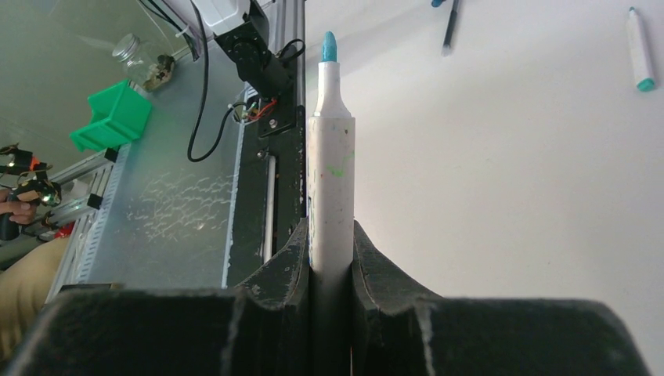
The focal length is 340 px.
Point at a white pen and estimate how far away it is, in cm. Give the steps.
Pixel: (330, 127)
Edge pixels: (308, 203), (353, 203)
Size in the image = 353 − 308 = 45 px
Physical size ≈ 1.2 cm
Distance = focal length × physical size ÷ size in the image = 340 × 1.2 ÷ 45 = 9.1 cm
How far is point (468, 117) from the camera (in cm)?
40.0
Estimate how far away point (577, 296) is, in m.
0.277
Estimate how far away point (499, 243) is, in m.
0.324
